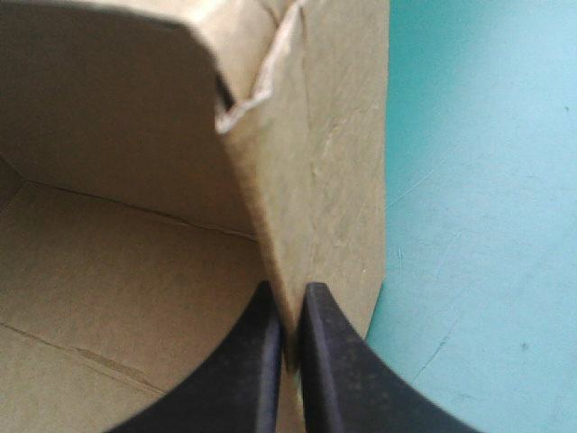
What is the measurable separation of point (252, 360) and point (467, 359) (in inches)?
6.98

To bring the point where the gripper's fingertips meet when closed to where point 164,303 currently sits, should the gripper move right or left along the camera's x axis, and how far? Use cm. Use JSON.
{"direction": "left", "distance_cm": 6.9}

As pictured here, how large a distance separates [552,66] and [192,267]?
0.961 ft

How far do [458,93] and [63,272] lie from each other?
293 millimetres

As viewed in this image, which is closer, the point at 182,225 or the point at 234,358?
the point at 234,358

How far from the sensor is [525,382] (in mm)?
210

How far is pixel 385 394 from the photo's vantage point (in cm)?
7.0

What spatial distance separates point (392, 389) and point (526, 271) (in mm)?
204

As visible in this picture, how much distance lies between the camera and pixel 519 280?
240 millimetres

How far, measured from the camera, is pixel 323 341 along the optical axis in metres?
0.087

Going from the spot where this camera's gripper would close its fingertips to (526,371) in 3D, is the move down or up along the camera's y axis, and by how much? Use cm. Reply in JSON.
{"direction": "down", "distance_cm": 5.1}

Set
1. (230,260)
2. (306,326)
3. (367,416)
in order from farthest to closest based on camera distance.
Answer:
(230,260)
(306,326)
(367,416)

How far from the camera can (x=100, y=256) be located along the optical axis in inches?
10.44

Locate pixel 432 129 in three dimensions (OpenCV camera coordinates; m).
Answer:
(0.102, -0.047, 0.315)

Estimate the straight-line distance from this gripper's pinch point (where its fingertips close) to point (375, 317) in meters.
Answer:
0.133

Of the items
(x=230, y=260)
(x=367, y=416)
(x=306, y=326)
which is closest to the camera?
(x=367, y=416)

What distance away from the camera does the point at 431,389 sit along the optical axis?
0.709 feet

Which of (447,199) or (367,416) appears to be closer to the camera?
(367,416)

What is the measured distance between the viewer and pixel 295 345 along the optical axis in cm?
10.4

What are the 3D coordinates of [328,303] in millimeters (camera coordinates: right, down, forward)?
(10, 25, 103)

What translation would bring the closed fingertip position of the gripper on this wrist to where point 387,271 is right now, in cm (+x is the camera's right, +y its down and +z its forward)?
(5.6, 1.2, 13.4)

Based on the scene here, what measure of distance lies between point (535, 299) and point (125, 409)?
215 mm

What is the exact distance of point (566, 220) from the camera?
0.255 metres

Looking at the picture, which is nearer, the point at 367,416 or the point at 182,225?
the point at 367,416

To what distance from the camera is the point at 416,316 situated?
0.238 m

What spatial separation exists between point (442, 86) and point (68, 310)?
0.970ft

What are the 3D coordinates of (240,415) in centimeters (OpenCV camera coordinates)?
(-0.7, 3.0, 6.2)
